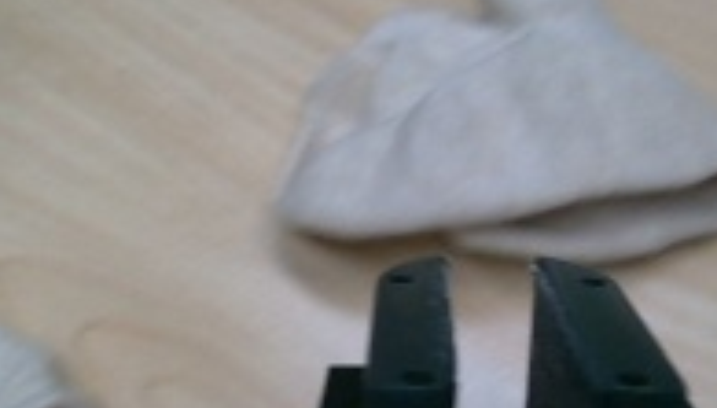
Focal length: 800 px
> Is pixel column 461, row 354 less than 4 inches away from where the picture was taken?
No.
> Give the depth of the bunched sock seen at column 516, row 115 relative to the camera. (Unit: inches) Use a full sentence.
Seen from the camera, the bunched sock seen at column 516, row 115 lies at a depth of 6.6 inches.
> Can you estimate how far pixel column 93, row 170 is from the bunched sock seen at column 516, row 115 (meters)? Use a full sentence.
The estimated distance from pixel column 93, row 170 to the bunched sock seen at column 516, row 115 is 0.103 meters.
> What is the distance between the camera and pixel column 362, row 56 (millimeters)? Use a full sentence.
Pixel column 362, row 56 has a depth from the camera of 205 millimeters.
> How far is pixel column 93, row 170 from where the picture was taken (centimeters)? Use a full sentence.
Pixel column 93, row 170 is at a depth of 20.2 centimeters.
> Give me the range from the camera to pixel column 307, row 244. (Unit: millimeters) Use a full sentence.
From the viewpoint of this photo, pixel column 307, row 244 is 180 millimeters away.
